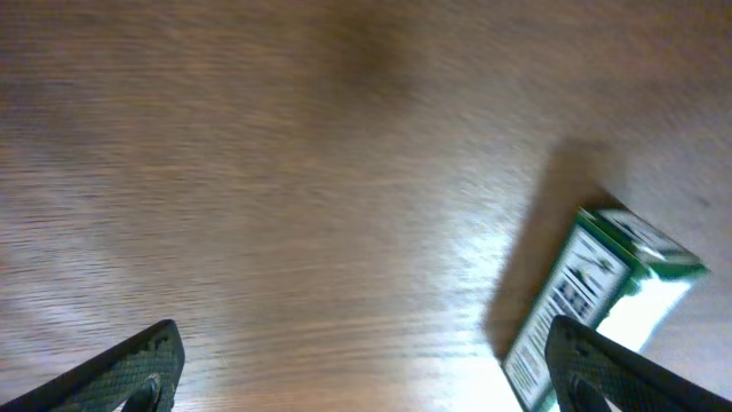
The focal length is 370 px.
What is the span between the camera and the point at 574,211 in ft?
0.474

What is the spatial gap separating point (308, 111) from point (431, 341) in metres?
0.122

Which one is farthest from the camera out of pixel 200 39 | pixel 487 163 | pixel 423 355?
pixel 423 355

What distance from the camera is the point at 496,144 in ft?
0.416

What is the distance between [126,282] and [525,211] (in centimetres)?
15.6

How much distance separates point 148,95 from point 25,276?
0.295ft

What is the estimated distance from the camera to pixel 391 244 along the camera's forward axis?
144mm

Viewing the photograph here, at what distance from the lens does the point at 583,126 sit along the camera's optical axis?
126mm

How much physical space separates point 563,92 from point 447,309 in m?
0.099

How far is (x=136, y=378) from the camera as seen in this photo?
3.02 inches

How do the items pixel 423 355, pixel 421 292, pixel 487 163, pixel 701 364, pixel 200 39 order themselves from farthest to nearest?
pixel 701 364 > pixel 423 355 > pixel 421 292 > pixel 487 163 > pixel 200 39

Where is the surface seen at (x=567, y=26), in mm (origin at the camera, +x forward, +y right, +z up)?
(109, 60, 53)

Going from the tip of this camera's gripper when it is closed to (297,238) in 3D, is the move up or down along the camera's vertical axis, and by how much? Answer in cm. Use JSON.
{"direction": "up", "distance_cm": 2.2}

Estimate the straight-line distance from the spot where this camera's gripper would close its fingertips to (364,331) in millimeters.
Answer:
77

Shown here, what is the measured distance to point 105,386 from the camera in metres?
0.068

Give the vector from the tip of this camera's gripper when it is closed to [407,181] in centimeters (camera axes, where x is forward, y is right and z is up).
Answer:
(3.5, 1.5, 4.3)

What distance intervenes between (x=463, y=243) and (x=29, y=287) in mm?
167

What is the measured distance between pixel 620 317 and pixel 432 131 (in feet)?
0.309

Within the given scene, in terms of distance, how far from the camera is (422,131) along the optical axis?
0.400 feet

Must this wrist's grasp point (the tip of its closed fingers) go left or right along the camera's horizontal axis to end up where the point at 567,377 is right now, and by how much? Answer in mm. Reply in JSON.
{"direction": "right", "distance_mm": 48}

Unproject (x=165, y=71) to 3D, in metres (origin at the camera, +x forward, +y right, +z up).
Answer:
(0.105, -0.058, 0.039)

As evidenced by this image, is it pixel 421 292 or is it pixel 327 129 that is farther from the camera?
pixel 421 292

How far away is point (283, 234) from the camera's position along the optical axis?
5.40 inches

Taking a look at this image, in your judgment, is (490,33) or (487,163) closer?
(490,33)

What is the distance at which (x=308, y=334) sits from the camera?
166 mm

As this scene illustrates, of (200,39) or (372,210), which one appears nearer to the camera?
(200,39)

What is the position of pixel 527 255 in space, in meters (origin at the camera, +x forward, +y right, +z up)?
(0.154, 0.067, -0.020)
